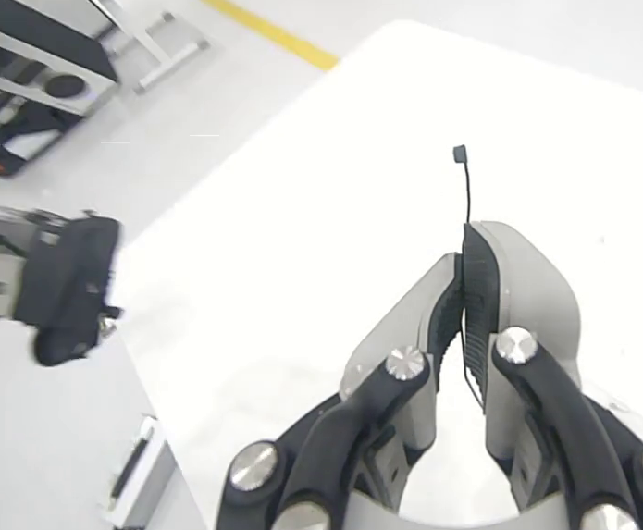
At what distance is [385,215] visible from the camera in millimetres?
474

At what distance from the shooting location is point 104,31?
128.47 inches

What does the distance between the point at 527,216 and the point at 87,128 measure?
9.516ft

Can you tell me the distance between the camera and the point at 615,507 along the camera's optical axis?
51 mm

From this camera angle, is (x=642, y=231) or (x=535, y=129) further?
(x=535, y=129)

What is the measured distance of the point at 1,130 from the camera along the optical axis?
265.7cm

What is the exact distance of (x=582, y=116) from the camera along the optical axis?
1.264ft

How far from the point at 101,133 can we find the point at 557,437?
295.2 centimetres

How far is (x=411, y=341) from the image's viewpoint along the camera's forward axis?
93 millimetres

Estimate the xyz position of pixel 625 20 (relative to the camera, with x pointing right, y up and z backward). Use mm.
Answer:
(1101, 920, -1224)

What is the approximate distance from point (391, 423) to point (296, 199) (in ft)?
1.65

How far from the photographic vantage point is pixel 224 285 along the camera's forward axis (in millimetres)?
559

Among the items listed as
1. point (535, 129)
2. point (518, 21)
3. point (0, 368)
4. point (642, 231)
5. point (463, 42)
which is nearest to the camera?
point (642, 231)

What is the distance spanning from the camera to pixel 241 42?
8.305 feet

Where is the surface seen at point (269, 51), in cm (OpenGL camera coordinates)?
(-24.1, 113.0, -233.3)

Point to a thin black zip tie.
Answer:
[467,187]

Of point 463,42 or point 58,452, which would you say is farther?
point 58,452

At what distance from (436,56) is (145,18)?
3.33m
